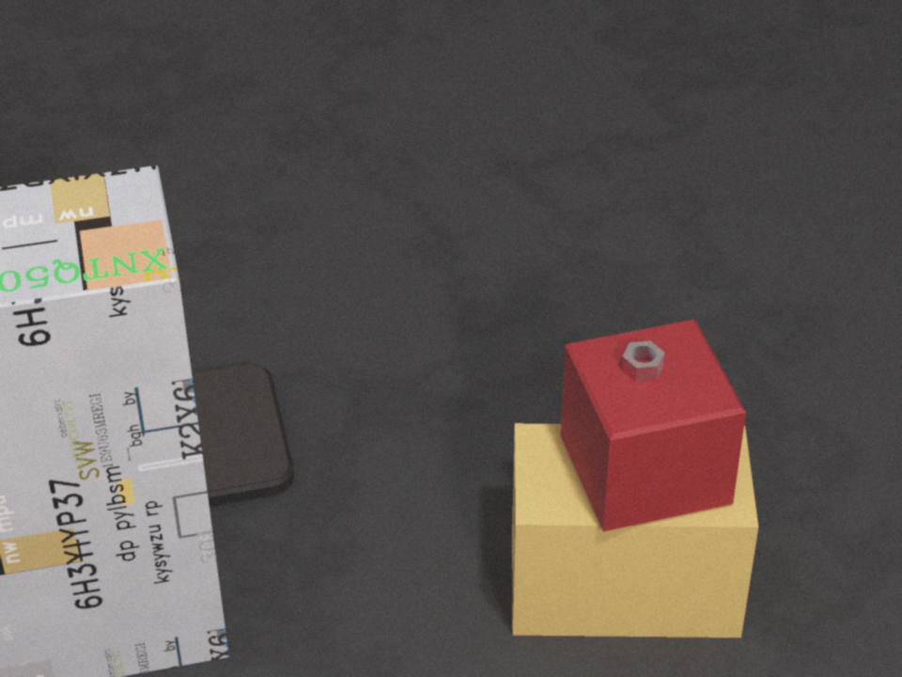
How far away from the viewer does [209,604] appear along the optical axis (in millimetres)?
700

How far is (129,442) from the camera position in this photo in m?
0.64

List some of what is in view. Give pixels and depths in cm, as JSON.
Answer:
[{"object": "nut", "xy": [643, 354], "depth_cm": 67.6}]

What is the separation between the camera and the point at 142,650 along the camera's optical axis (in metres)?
0.71

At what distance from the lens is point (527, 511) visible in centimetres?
69.2

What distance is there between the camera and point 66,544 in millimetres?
662

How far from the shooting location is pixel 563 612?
721 mm

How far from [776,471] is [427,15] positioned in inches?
14.47

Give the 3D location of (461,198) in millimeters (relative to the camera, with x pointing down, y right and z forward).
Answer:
(-67, 5, 924)

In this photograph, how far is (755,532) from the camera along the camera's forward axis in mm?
689

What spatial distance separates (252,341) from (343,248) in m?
0.07

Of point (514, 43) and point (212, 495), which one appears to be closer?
point (212, 495)

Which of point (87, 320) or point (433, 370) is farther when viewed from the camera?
point (433, 370)

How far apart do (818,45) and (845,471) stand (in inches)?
12.17

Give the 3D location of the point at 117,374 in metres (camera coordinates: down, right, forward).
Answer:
(0.012, -0.106, 0.616)

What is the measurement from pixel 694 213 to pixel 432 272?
13.1 cm

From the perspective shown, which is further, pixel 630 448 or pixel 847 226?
pixel 847 226

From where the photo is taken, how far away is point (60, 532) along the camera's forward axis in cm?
65.8
